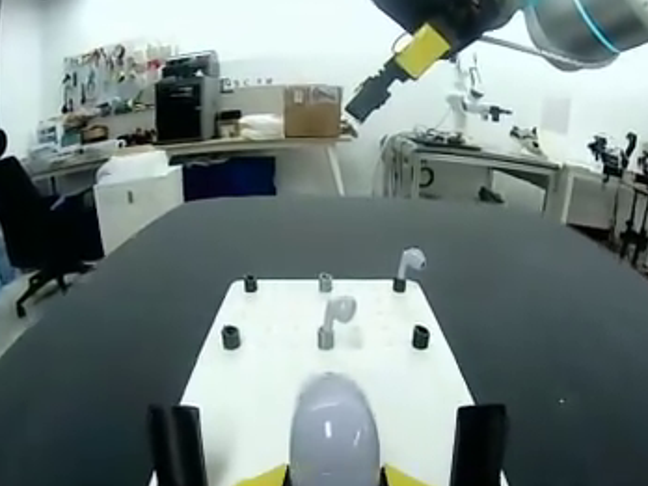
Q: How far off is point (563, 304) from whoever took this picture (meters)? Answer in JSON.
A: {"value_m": 0.317}
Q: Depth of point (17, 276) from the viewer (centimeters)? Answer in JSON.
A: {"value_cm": 236.1}
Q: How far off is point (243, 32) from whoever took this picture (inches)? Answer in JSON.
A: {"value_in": 108.7}
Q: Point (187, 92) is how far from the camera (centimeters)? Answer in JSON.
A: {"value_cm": 243.4}
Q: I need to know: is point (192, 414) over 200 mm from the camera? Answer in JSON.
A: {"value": false}
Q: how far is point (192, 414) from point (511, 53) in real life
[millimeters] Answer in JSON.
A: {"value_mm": 3411}
